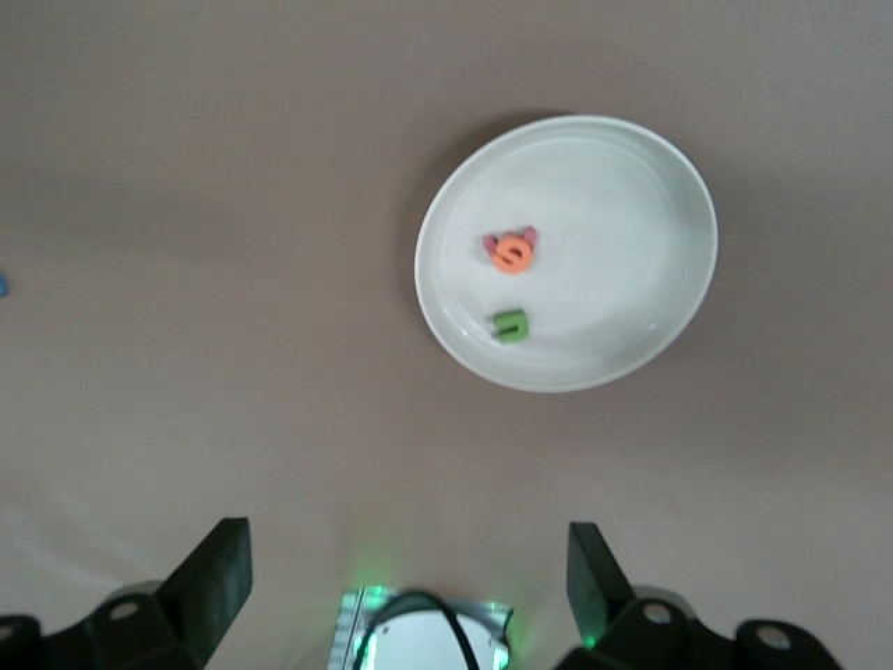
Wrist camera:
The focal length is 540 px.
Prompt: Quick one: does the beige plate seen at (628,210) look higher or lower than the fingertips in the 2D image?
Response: higher

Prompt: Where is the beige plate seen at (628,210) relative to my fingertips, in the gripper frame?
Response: right by 131 mm, up by 121 mm and forward by 206 mm

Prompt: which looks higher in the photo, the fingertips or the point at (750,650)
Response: the fingertips

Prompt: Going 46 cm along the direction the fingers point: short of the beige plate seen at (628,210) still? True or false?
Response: false

